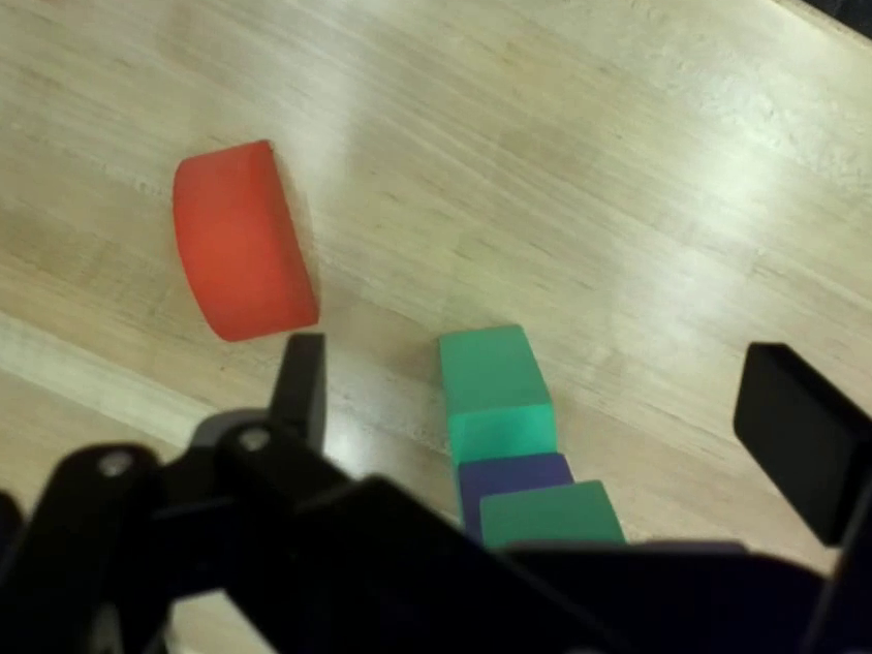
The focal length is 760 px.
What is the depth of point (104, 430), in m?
0.355
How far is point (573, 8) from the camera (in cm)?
29.2
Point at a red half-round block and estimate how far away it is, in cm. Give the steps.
Position in the image: (241, 242)
Endpoints: (211, 152), (266, 336)
Size in pixels = √((266 − 211)² + (336 − 152)²) = 192 px
Real size ≈ 7.7 cm
Distance from the camera = focal length × real size / size in pixels = 760 × 7.7 / 192 = 30.5 cm
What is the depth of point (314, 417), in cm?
12.7
